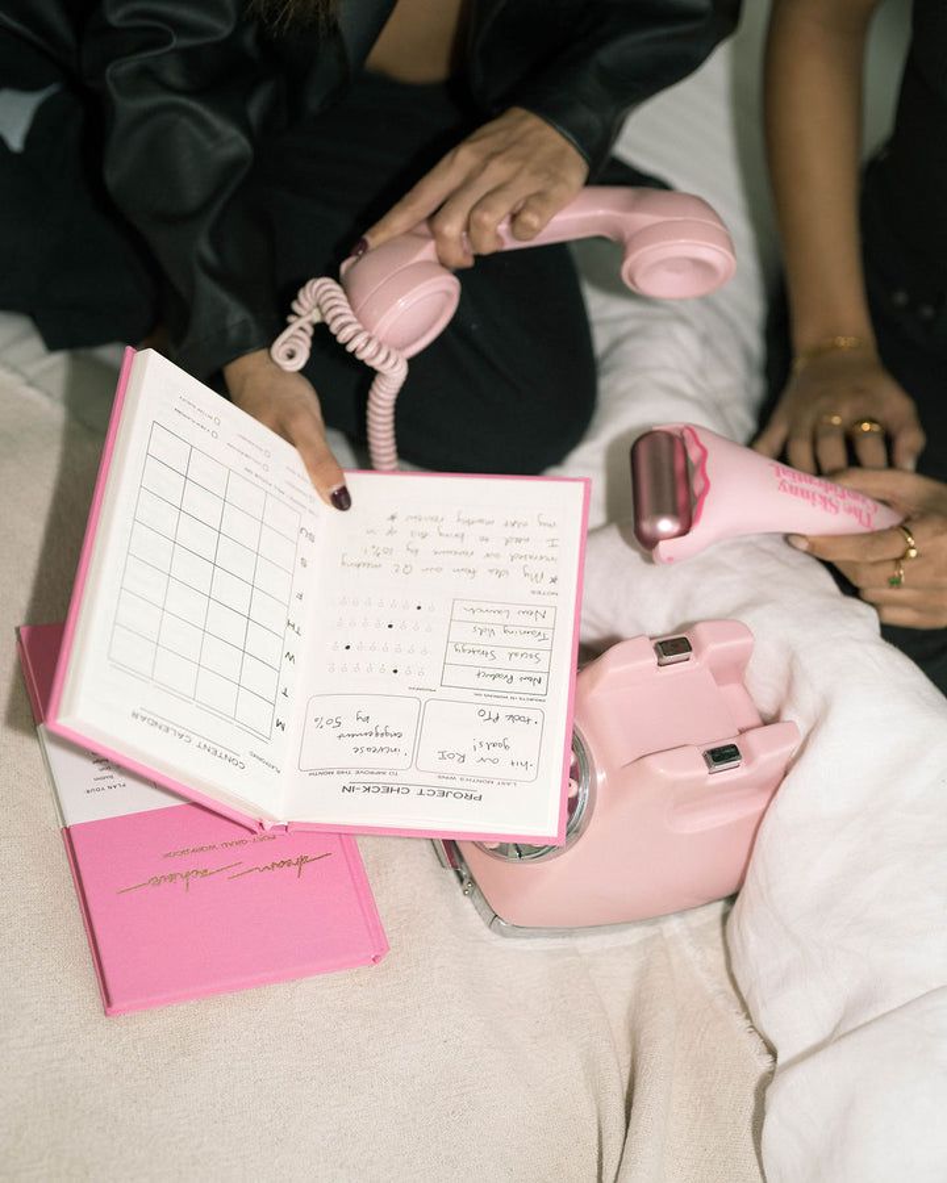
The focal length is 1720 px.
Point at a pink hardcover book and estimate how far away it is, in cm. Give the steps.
Position in the image: (320, 630)
Opposite edges: (87, 543), (568, 720)
Apparent span = √((568 − 87)² + (720 − 543)²) = 513 px
Actual span ≈ 25.6 cm
Depth = focal length × actual span / apparent span = 1720 × 25.6 / 513 = 85.8 cm
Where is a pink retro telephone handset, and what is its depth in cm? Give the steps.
Position in the image: (429, 292)
Opposite edges: (271, 351), (717, 217)
Apparent span = √((717 − 271)² + (351 − 217)²) = 466 px
Actual span ≈ 26.2 cm
Depth = focal length × actual span / apparent span = 1720 × 26.2 / 466 = 96.7 cm
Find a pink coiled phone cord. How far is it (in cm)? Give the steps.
Position in the image: (357, 345)
Opposite edges: (300, 288), (396, 467)
Apparent span = √((396 − 300)² + (467 − 288)²) = 203 px
Actual span ≈ 11.3 cm
Depth = focal length × actual span / apparent span = 1720 × 11.3 / 203 = 95.7 cm
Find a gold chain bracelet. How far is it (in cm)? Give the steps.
Position in the image: (826, 348)
Opposite edges: (792, 364), (863, 337)
Apparent span = √((863 − 792)² + (364 − 337)²) = 76 px
Actual span ≈ 5.0 cm
Depth = focal length × actual span / apparent span = 1720 × 5.0 / 76 = 113.2 cm
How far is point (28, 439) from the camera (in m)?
1.068
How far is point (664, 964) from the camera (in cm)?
93.1
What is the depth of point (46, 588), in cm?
99.4
